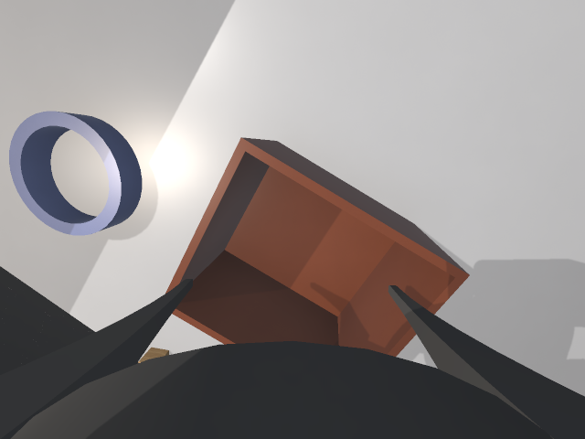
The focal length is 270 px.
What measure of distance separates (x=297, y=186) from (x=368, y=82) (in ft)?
0.29

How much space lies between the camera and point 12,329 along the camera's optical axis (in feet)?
4.99

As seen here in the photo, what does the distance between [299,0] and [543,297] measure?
0.925 feet

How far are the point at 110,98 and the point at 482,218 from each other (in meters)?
0.30

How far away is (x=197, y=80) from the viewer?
0.661 feet

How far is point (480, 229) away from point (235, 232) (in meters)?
0.19

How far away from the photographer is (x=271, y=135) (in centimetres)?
20.5

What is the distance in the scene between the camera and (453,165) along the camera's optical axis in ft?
0.63

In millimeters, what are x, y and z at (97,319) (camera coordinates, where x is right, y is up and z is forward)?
(-199, -102, 276)

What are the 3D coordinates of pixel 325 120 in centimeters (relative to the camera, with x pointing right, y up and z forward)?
(2.4, 7.2, 19.7)

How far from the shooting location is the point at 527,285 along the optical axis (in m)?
0.21

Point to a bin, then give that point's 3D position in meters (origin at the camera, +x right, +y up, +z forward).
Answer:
(305, 259), at (0.011, -0.033, 0.224)

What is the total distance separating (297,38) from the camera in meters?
0.18

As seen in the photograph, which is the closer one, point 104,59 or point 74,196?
point 104,59

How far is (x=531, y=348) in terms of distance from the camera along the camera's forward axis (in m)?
0.22

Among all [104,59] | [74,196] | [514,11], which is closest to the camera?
[514,11]

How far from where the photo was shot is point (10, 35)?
21.1 cm

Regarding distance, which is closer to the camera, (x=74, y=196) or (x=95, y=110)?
(x=95, y=110)
